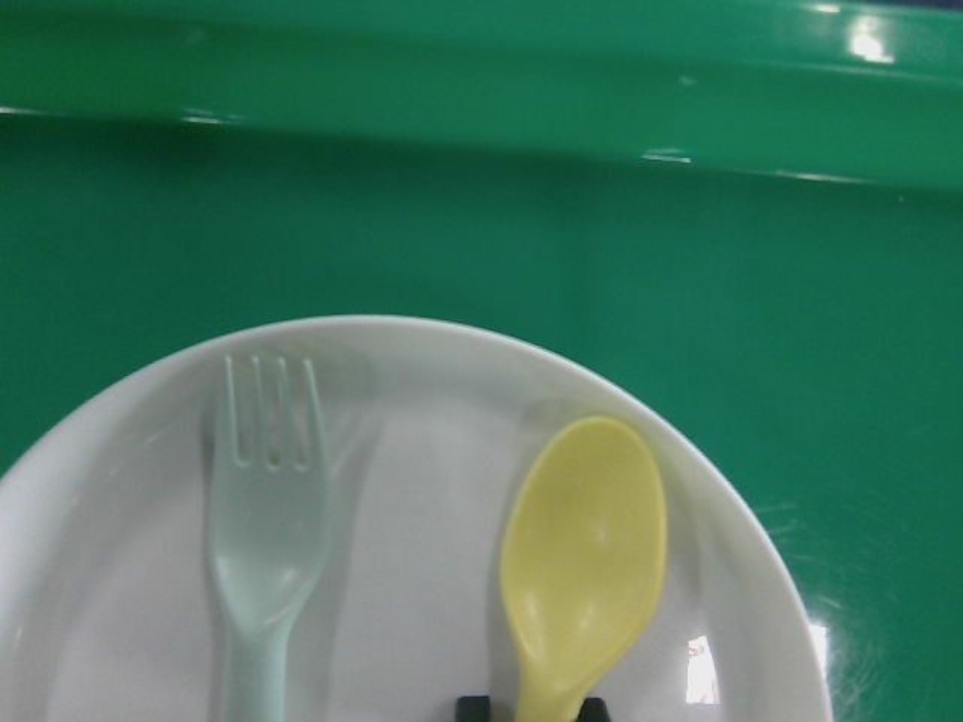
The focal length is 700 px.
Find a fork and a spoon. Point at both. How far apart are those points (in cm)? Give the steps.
Fork: pixel (268, 480), depth ≈ 14.9 cm
Spoon: pixel (583, 549), depth ≈ 14.7 cm
Gap across the image ≈ 6.8 cm
Depth gap = 14.9 - 14.7 = 0.2 cm
Distance = sqrt(gap across the image^2 + depth gap^2) = sqrt(6.8^2 + 0.2^2) = 6.8 cm
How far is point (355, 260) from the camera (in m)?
0.155
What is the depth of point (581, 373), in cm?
14.2
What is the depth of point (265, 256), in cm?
15.5
